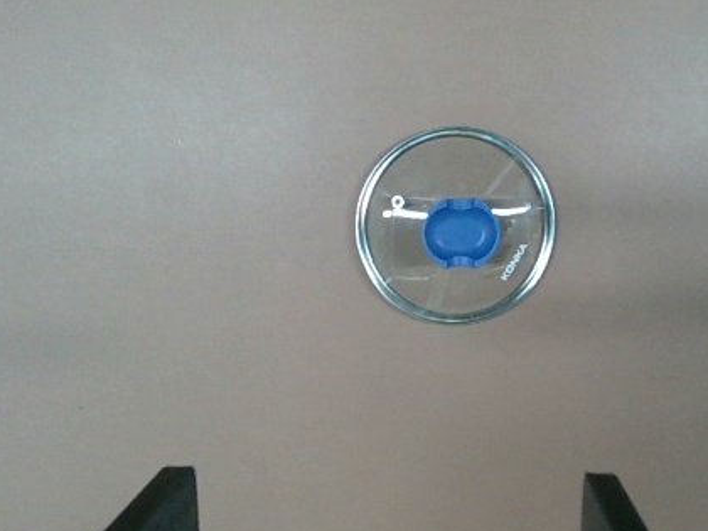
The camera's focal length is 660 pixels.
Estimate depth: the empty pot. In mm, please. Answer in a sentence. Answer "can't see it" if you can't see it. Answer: can't see it
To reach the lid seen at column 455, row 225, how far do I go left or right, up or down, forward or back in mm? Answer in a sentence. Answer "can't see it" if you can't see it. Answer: Your fingertips get to the lid seen at column 455, row 225 if you move the hand 29 millimeters to the right, 61 millimeters up and 360 millimeters forward.
